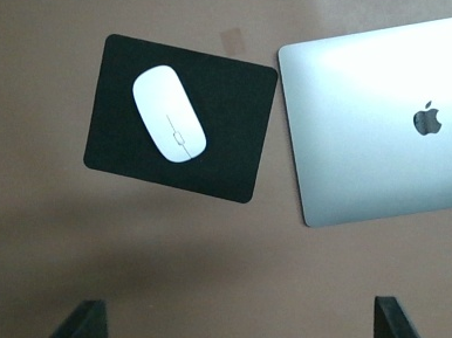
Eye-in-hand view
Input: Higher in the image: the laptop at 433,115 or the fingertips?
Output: The laptop at 433,115.
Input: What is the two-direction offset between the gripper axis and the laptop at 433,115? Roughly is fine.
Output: Right: 19 cm / up: 6 cm.
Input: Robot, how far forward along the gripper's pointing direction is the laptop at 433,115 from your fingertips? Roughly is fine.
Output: Around 35 cm.
